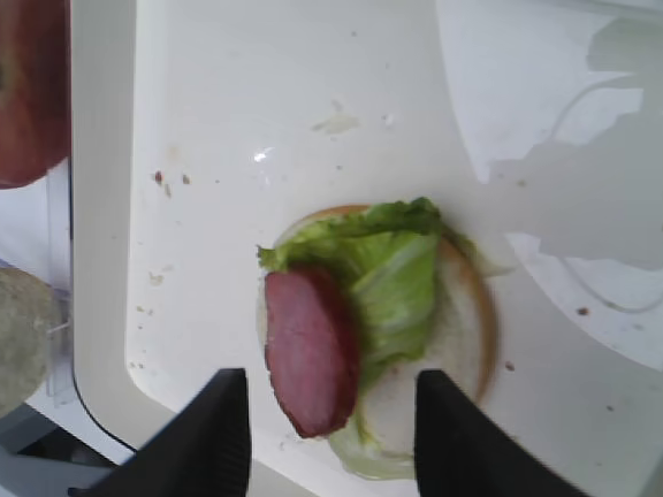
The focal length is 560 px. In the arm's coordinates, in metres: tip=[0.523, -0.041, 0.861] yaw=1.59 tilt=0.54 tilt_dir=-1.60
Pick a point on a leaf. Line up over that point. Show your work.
Leaf: at (394, 270)
Going straight down, the gripper lands at: (426, 289)
Gap right in the picture: about -0.008 m
Gap up in the picture: about 0.006 m
Picture right, in the arm's axes = (cos(yaw), sin(yaw)) = (cos(1.59), sin(1.59)) = (-0.019, 1.000)
Picture up, in the arm's axes = (-sin(yaw), cos(yaw)) = (-1.000, -0.019)
Move = gap right * picture right + gap up * picture up = -0.008 * (-0.019, 1.000) + 0.006 * (-1.000, -0.019) = (-0.006, -0.008) m
New position = tip + move = (0.523, -0.041) + (-0.006, -0.008) = (0.517, -0.049) m
Length of the move = sqrt((-0.006)^2 + (-0.008)^2) = 0.010 m
Lined up already (within 0.02 m)? 0.010 < 0.02, so yes
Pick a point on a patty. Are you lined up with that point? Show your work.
Patty: at (310, 349)
Going straight down, the gripper lands at: (426, 289)
Gap right in the picture: about -0.032 m
Gap up in the picture: about -0.023 m
Picture right, in the arm's axes = (cos(yaw), sin(yaw)) = (cos(1.59), sin(1.59)) = (-0.019, 1.000)
Picture up, in the arm's axes = (-sin(yaw), cos(yaw)) = (-1.000, -0.019)
Move = gap right * picture right + gap up * picture up = -0.032 * (-0.019, 1.000) + (-0.023) * (-1.000, -0.019) = (0.024, -0.032) m
New position = tip + move = (0.523, -0.041) + (0.024, -0.032) = (0.547, -0.073) m
Length of the move = sqrt(0.024^2 + (-0.032)^2) = 0.040 m
Lined up (within 0.02 m)? 0.040 >= 0.02, so no
